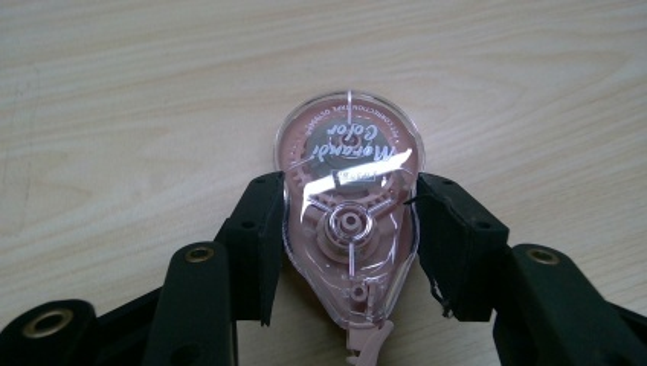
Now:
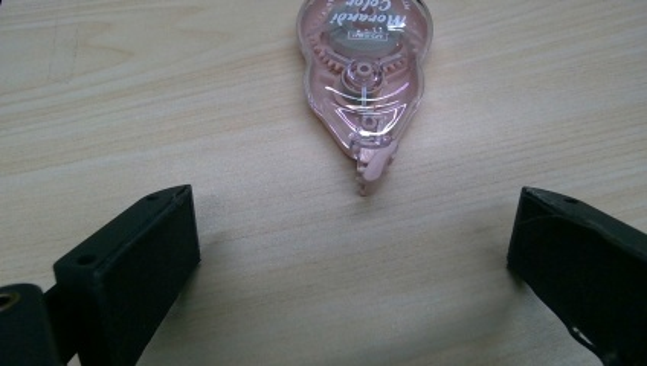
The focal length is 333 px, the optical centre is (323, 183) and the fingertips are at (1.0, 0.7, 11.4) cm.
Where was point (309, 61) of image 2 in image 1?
[289, 204]
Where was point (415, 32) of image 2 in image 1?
[406, 168]
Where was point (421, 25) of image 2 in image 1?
[412, 155]
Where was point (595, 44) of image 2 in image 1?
[586, 159]
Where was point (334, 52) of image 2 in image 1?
[317, 195]
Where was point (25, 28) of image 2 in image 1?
out of view
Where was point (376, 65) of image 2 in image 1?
[364, 212]
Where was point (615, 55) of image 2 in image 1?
[607, 172]
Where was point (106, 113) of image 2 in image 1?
[60, 276]
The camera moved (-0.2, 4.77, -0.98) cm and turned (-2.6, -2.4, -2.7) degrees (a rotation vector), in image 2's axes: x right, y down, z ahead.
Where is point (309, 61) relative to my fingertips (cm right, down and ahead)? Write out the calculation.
In image 1: (289, 204)
Lens distortion: small
Corrected for the turn = (289, 204) rotated by (2.6, 2.4, 2.7) degrees = (302, 188)
Disparity in y = 188 - 61 = 127 px
Pixels from centre = 188 - 183 = 5 px
Depth = (focal length * move down - pixels from centre * move ahead) / disparity = (333 * 4.77 - 5 * (-0.98)) / 127 = (1588.41 - (-4.9)) / 127 = 1593.31 / 127 = 12.5 cm
Right of the camera = (x - centre x) * depth / focal length = (309 - 323) * 12.5 / 333 = -0.5 cm
Down from the camera = (y - centre y) * depth / focal length = (61 - 183) * 12.5 / 333 = -4.6 cm
From the fingertips = (right, down, depth) - fingertips = (-0.5, -4.6, 12.5) - (1.0, 0.7, 11.4) = (-1.5, -5.3, 1.1) cm
Between the fingers? no
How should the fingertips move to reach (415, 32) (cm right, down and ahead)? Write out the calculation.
In image 1: (406, 168)
Lens distortion: small
Corrected for the turn = (406, 168) rotated by (2.6, 2.4, 2.7) degrees = (422, 157)
Disparity in y = 157 - 32 = 125 px
Pixels from centre = 157 - 183 = -26 px
Depth = (focal length * move down - pixels from centre * move ahead) / disparity = (333 * 4.77 - (-26) * (-0.98)) / 125 = (1588.41 - 25.48) / 125 = 1562.93 / 125 = 12.5 cm
Right of the camera = (x - centre x) * depth / focal length = (415 - 323) * 12.5 / 333 = 3.5 cm
Down from the camera = (y - centre y) * depth / focal length = (32 - 183) * 12.5 / 333 = -5.7 cm
From the fingertips = (right, down, depth) - fingertips = (3.5, -5.7, 12.5) - (1.0, 0.7, 11.4) = (2.5, -6.4, 1.1) cm
Between the fingers? no
